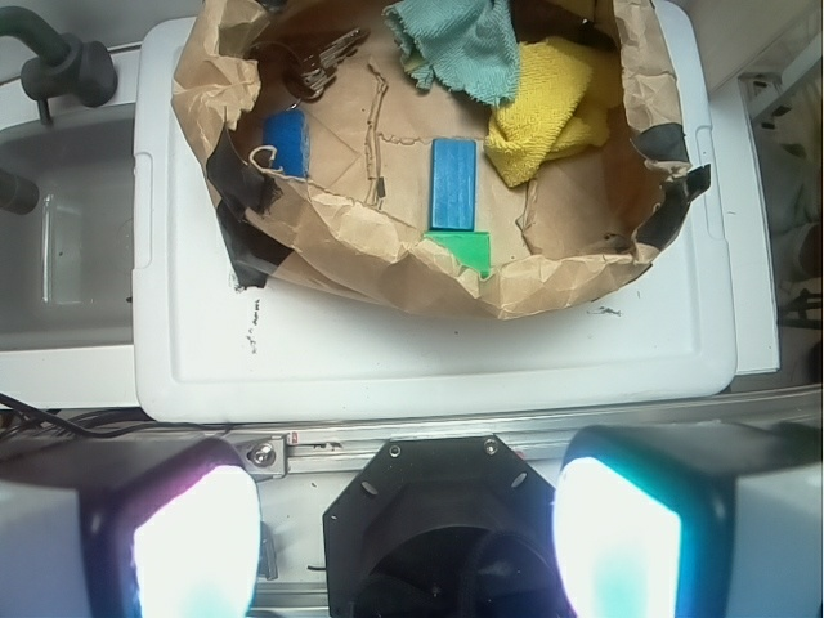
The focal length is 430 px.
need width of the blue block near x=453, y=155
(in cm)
3 centimeters.

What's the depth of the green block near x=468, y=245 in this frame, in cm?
27 centimeters.

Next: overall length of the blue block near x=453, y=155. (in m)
0.06 meters.

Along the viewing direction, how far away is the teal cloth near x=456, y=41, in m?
0.26 meters.

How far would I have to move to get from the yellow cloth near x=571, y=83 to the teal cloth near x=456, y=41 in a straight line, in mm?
77 millimeters.

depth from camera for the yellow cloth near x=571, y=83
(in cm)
24 centimeters.

